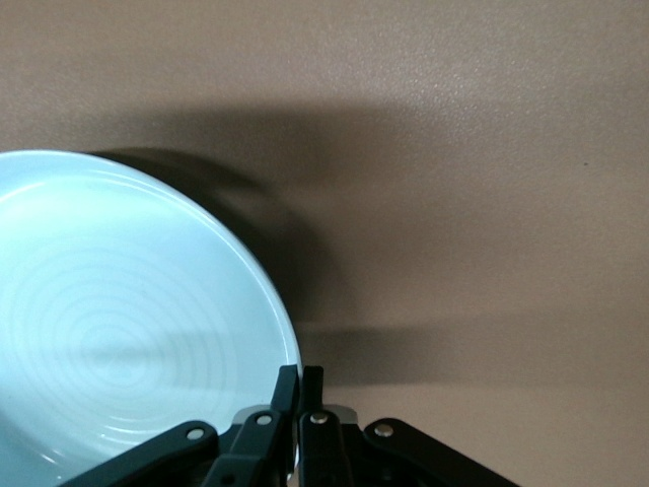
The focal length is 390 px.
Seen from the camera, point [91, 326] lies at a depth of 170 mm.
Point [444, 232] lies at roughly 154 mm from the camera.
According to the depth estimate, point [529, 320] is 162 mm from the camera.
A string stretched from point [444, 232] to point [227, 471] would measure 111 mm.
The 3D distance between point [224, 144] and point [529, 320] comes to 143 mm.
